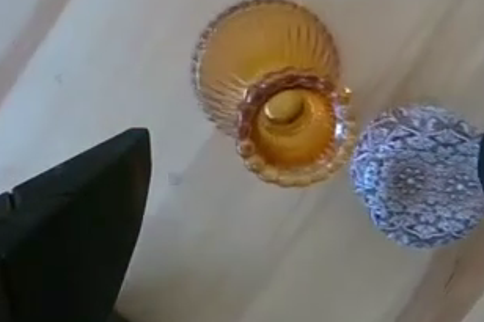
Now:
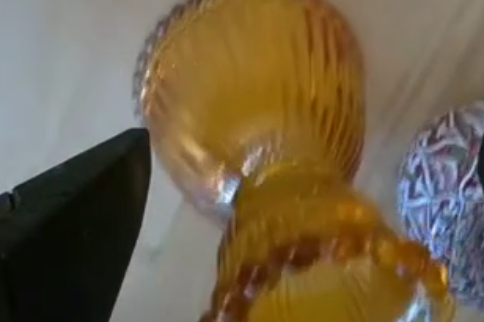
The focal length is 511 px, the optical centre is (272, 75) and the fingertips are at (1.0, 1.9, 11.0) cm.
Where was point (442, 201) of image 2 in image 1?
[375, 149]
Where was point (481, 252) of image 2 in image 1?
[398, 190]
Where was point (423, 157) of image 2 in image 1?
[369, 129]
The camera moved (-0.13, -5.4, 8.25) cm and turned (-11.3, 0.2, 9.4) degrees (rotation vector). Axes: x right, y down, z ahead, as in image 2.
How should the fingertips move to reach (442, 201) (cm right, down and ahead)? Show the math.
In image 1: (375, 149)
Lens distortion: small
Without the rotation = (375, 149) rotated by (11.3, -0.2, -9.4) degrees = (375, 31)
Shift in y = 31 − 201 = -170 px
Pixels from centre = 31 − 75 = -44 px
Depth = (focal length × move down − pixels from centre × move ahead) / shift = (511 × (-5.4) − (-44) × 8.25) / (-170) = (-2759.4 − (-363)) / (-170) = -2396.4 / (-170) = 14.1 cm
Right of the camera = (x − centre x) × depth / focal length = (442 − 272) × 14.1 / 511 = 4.7 cm
Down from the camera = (y − centre y) × depth / focal length = (201 − 75) × 14.1 / 511 = 3.5 cm
From the fingertips = (right, down, depth) − fingertips = (4.7, 3.5, 14.1) − (1.0, 1.9, 11.0) = (3.7, 1.6, 3.1) cm
Between the fingers? no
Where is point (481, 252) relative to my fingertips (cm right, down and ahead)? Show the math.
In image 1: (398, 190)
Lens distortion: small
Without the rotation = (398, 190) rotated by (11.3, -0.2, -9.4) degrees = (402, 66)
Shift in y = 66 − 252 = -186 px
Pixels from centre = 66 − 75 = -9 px
Depth = (focal length × move down − pixels from centre × move ahead) / shift = (511 × (-5.4) − (-9) × 8.25) / (-186) = (-2759.4 − (-74.25)) / (-186) = -2685.15 / (-186) = 14.4 cm
Right of the camera = (x − centre x) × depth / focal length = (481 − 272) × 14.4 / 511 = 5.9 cm
Down from the camera = (y − centre y) × depth / focal length = (252 − 75) × 14.4 / 511 = 5.0 cm
From the fingertips = (right, down, depth) − fingertips = (5.9, 5.0, 14.4) − (1.0, 1.9, 11.0) = (4.9, 3.1, 3.4) cm
Between the fingers? no
